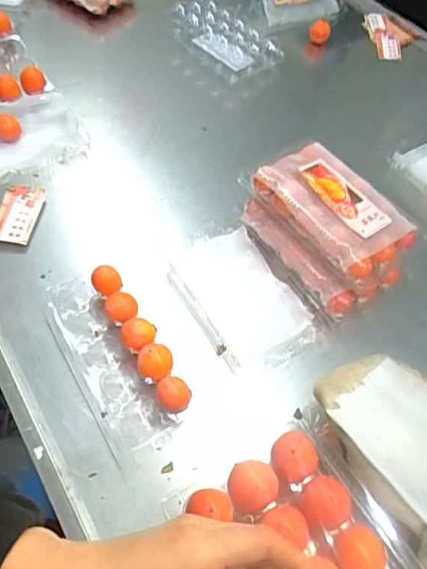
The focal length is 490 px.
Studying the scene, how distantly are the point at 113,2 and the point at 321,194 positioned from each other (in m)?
0.717

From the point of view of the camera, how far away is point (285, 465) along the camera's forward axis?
1.400ft

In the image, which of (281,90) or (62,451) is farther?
(281,90)

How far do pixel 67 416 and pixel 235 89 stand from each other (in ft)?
2.439

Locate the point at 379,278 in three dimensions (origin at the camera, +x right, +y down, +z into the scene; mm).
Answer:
(219, -9, 648)

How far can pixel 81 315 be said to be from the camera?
2.097 ft

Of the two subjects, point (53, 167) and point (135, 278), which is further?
point (53, 167)

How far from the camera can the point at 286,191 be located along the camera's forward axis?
0.656 meters

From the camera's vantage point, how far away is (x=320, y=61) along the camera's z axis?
1.075 m

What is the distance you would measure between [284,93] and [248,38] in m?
0.139

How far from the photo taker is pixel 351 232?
2.049 ft

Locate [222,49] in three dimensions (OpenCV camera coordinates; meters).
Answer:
(0.019, -0.466, 0.956)

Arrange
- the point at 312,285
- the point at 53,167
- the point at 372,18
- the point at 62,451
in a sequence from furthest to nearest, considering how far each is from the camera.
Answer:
the point at 372,18 > the point at 53,167 > the point at 312,285 > the point at 62,451

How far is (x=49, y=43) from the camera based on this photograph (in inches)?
42.10

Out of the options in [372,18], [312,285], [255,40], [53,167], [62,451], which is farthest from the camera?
[372,18]

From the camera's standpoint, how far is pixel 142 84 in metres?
1.038

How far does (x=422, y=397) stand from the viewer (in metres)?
0.508

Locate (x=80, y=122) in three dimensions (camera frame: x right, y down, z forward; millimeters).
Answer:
(-229, -278, 827)

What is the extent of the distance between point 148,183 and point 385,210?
0.370 m

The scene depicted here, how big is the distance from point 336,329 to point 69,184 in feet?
1.554

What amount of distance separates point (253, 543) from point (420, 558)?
0.231 metres

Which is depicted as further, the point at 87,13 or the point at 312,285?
the point at 87,13

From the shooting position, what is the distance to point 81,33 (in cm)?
106.2
